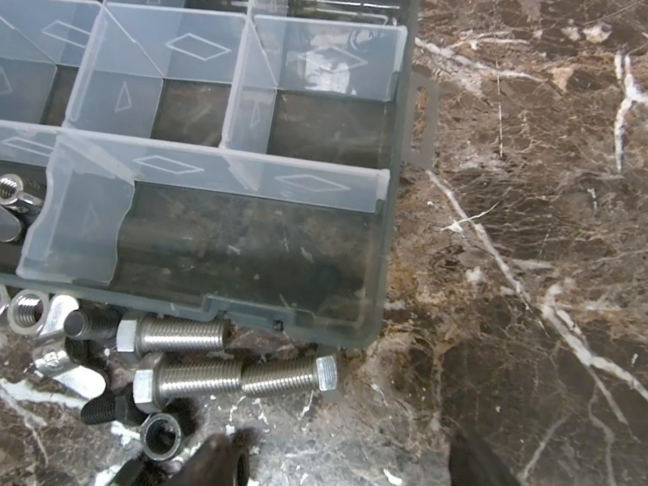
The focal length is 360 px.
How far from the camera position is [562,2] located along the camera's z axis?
0.218m

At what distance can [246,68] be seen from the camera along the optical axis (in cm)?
17.1

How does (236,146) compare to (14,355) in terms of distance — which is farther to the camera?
(14,355)

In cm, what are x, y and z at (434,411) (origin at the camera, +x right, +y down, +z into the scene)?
(5.7, 8.0, 18.1)

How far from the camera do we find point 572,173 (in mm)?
197

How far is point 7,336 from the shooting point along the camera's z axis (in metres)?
0.215

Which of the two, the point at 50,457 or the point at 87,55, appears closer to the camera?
the point at 87,55

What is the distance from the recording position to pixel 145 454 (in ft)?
0.634

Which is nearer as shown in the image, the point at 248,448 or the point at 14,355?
the point at 248,448

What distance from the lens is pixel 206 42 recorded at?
0.197 m

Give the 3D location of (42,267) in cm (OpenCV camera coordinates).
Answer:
(-12.1, 1.0, 16.4)

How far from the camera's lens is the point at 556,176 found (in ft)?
0.647

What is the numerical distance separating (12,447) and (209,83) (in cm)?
22.0

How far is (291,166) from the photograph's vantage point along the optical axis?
159 mm

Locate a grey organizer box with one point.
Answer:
[251,316]

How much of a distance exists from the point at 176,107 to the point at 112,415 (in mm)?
167

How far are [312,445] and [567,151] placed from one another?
8.07 inches

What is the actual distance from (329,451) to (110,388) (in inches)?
4.82
